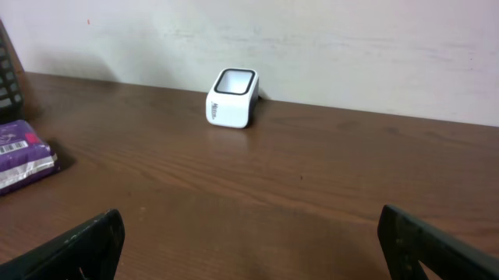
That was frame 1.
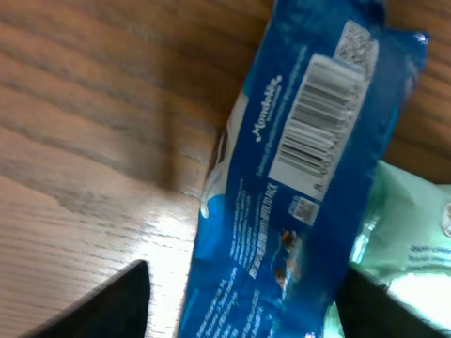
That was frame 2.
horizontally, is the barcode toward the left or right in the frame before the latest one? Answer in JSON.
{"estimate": "left"}

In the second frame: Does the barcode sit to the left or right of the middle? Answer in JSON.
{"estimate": "right"}

